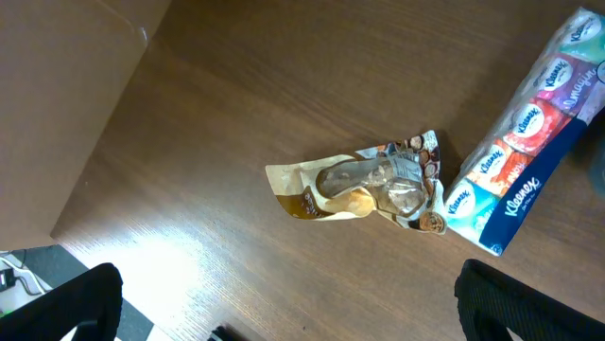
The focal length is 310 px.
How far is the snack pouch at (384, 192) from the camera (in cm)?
36.2
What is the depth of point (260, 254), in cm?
43.6
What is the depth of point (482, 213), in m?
0.320
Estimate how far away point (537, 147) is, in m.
0.312
